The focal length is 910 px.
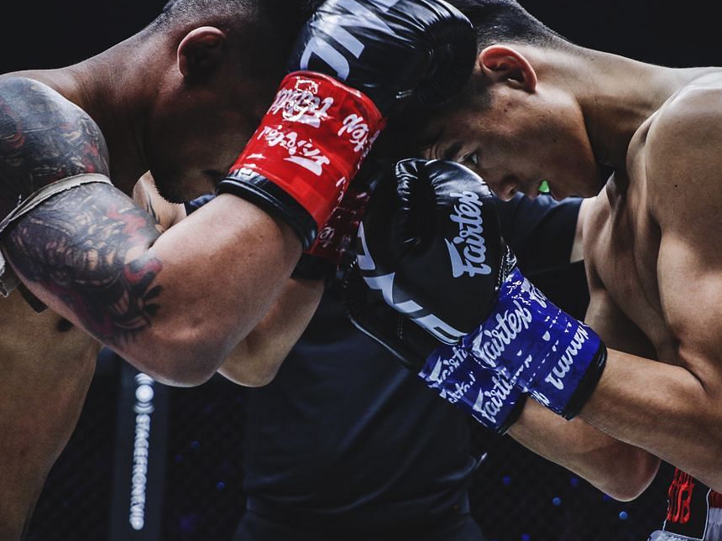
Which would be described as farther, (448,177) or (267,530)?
(267,530)

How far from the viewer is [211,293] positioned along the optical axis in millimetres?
1034

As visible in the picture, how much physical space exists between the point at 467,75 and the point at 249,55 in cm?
36

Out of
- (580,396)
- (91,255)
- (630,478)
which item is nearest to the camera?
(91,255)

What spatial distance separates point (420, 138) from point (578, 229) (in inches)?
34.2

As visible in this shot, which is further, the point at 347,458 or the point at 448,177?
the point at 347,458

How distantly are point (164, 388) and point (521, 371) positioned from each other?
101 centimetres

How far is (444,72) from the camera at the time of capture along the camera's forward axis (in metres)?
1.42

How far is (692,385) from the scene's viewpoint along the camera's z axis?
4.14ft

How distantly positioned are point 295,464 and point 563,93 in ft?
3.83

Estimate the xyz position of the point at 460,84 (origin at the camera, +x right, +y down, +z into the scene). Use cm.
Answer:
(17, -31, 151)

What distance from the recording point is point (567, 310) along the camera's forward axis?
10.7ft

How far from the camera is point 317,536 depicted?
230 cm

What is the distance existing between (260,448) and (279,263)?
54.6 inches

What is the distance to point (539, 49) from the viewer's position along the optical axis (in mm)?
1740

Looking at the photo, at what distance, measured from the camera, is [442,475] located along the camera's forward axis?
236cm

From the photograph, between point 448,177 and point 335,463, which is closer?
point 448,177

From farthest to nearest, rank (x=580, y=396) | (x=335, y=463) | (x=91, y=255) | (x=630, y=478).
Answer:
(x=335, y=463) > (x=630, y=478) > (x=580, y=396) > (x=91, y=255)

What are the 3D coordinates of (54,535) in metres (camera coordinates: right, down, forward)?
(-0.81, 0.70, 2.40)

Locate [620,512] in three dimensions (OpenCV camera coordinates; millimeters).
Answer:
(748, 698, 2654)

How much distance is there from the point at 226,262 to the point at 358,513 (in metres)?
1.39

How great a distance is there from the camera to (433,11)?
4.21 feet

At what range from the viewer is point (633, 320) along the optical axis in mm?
1641
